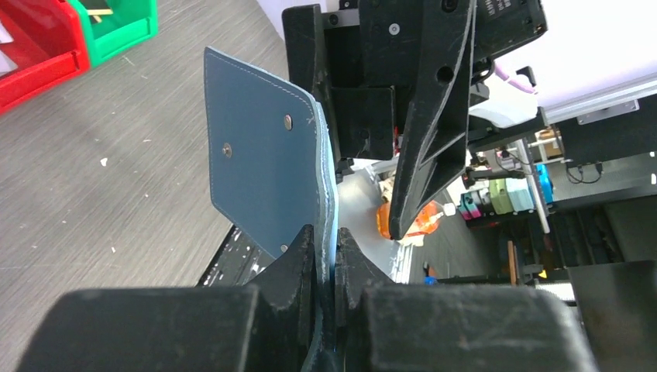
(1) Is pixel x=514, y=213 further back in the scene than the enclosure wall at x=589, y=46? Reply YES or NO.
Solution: YES
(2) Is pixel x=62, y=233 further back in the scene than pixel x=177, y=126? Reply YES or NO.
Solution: NO
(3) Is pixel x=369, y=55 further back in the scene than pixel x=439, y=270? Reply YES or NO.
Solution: NO
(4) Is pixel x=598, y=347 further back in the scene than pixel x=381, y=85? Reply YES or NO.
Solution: YES
